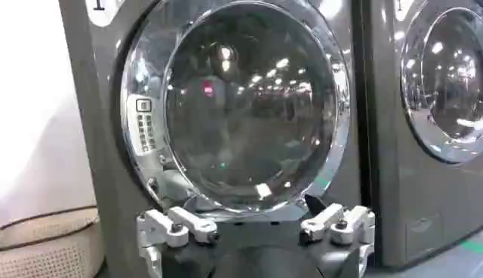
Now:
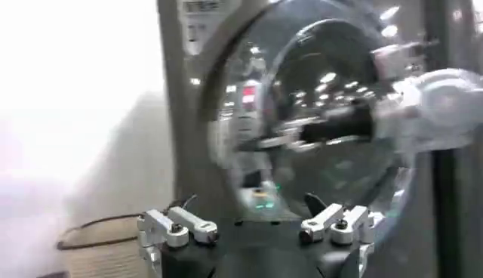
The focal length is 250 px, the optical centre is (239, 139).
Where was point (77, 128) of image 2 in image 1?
out of view
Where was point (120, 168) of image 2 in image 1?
[50, 160]
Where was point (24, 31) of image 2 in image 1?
out of view
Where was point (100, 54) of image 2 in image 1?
[15, 28]
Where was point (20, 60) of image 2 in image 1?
out of view
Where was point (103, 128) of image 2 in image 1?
[26, 115]
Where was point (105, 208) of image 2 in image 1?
[32, 205]
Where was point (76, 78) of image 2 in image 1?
out of view
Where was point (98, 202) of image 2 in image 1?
[23, 199]
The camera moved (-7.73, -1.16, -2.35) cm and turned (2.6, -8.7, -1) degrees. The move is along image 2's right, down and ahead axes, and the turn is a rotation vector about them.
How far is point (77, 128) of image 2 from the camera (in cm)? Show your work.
Same point in image 1: out of view, so can't triangulate
Depth ≈ 119.4 cm
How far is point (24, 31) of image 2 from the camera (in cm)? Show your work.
Same point in image 1: out of view, so can't triangulate
Depth ≈ 113.3 cm
